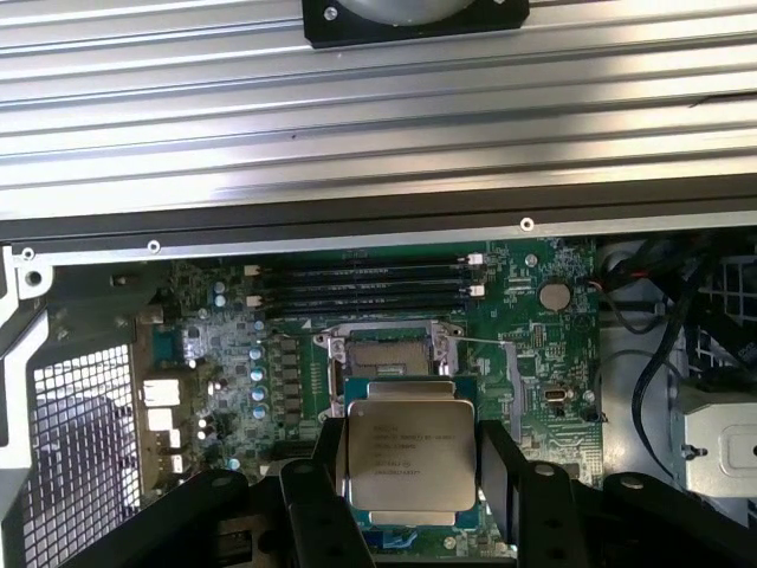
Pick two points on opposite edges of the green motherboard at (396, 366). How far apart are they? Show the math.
True span ≈ 28.2 cm
Edges: (196, 372), (597, 361)
Span in pixels = √((597 − 196)² + (372 − 361)²) = 401 px
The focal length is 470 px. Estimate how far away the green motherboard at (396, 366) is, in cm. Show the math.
Distance = focal length × true span ÷ span in pixels = 470 × 28.2 ÷ 401 = 33.1 cm
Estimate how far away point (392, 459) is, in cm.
13.9
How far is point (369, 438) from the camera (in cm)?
14.0
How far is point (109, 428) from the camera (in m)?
0.270
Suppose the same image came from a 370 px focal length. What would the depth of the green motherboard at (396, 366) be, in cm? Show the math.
Distance = focal length × true span ÷ span in pixels = 370 × 28.2 ÷ 401 = 26.0 cm
